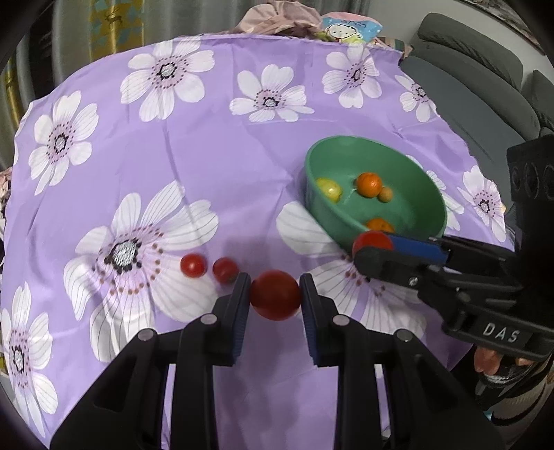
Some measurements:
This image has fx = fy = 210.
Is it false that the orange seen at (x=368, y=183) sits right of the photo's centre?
No.

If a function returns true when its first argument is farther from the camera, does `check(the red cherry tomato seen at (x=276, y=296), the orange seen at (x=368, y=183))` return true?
No.

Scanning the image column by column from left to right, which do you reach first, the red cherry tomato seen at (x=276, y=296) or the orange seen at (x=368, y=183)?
The red cherry tomato.

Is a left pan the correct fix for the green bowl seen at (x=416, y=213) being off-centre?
No.

